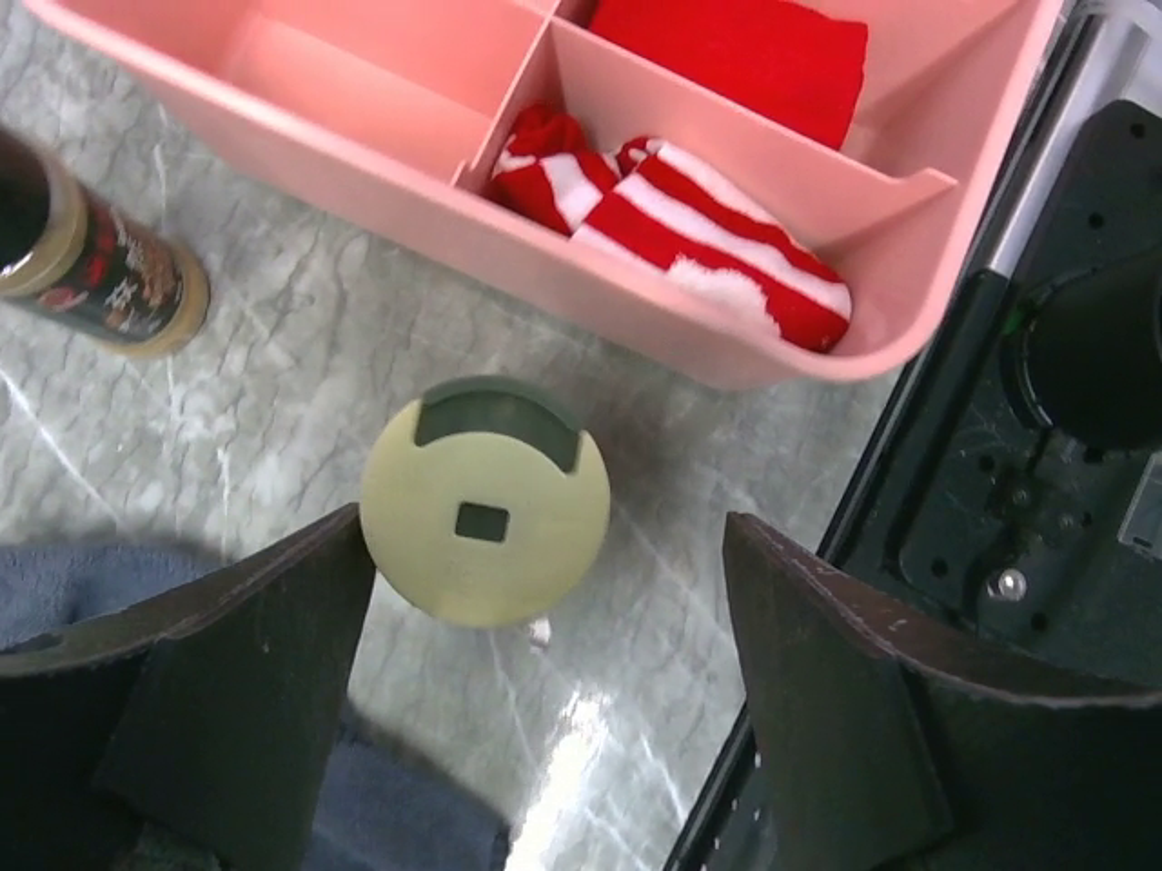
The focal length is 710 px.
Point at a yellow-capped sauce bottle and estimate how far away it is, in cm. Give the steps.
Pixel: (82, 267)
Opposite edges: (40, 314), (113, 208)
Size in the image = sqrt((113 - 40)^2 + (314 - 208)^2) = 129 px
Physical size ≈ 3.3 cm
Distance from the camera = focal length * physical size / size in the image = 710 * 3.3 / 129 = 18.2 cm
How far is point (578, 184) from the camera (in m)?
0.195
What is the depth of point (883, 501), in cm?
24.4
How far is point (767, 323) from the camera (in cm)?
19.3
